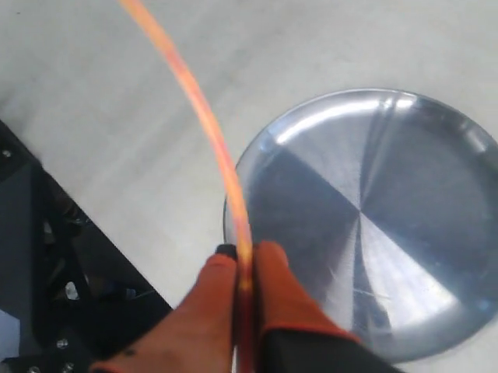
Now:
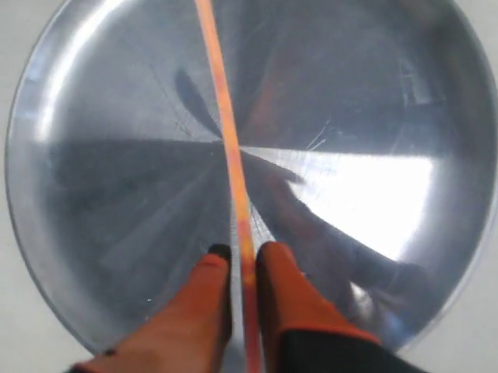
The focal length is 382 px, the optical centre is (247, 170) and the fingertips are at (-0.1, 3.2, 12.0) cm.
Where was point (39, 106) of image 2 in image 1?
[279, 132]
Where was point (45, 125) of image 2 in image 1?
[277, 140]
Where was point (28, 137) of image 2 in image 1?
[267, 139]
